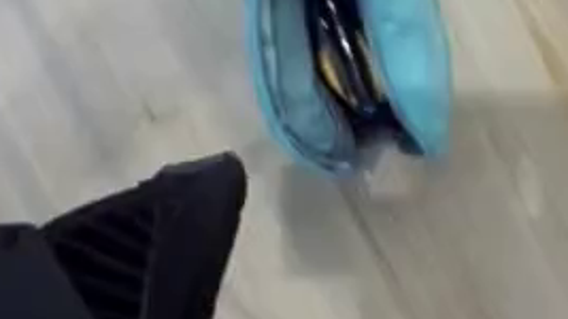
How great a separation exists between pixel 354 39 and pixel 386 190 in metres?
0.10

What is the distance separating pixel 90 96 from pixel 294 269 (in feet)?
0.49

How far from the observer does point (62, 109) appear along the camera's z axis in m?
0.46

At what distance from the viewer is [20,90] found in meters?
0.46

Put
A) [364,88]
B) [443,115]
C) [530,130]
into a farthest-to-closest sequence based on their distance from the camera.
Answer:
[530,130], [364,88], [443,115]

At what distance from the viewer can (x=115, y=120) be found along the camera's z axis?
454 millimetres

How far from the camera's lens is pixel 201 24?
0.44 meters

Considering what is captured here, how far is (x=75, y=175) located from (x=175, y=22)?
103 mm

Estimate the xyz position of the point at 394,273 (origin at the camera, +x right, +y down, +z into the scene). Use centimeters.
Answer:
(6.4, 6.6, 44.9)

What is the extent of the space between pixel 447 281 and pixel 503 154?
81 millimetres

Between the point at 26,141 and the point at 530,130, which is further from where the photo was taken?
the point at 26,141

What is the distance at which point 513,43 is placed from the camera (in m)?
0.42

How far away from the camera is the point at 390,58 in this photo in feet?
1.16

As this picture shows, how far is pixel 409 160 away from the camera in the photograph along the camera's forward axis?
1.440 ft

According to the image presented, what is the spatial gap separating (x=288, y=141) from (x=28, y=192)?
0.577 ft

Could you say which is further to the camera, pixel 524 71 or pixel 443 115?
pixel 524 71

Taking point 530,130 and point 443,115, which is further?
point 530,130

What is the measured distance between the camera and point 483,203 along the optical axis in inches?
17.22

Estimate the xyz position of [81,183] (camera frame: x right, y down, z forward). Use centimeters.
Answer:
(-11.0, 1.3, 46.2)

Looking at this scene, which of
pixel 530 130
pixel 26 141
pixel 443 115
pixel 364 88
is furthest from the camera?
pixel 26 141

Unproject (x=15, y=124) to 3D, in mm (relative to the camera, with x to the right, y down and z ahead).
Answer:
(-145, -20, 461)

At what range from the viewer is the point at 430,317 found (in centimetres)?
45.0

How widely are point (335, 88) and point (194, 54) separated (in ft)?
0.29
